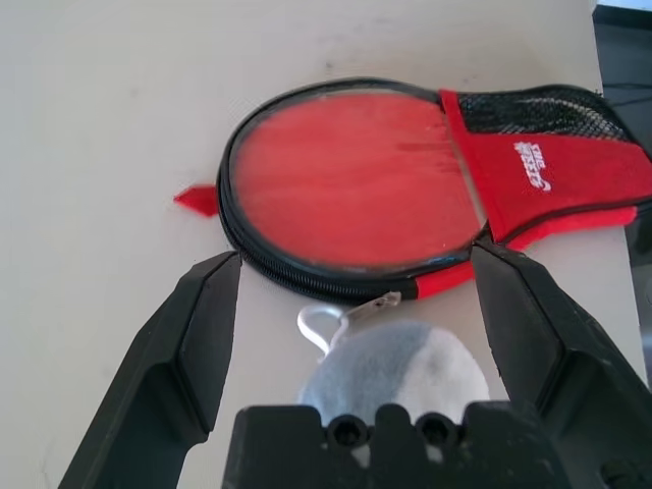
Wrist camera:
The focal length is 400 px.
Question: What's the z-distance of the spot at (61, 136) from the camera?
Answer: around 318mm

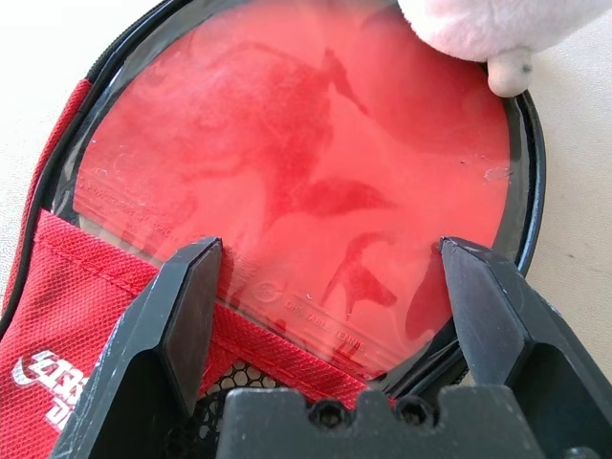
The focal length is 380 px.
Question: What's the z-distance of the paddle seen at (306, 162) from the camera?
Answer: around 152mm

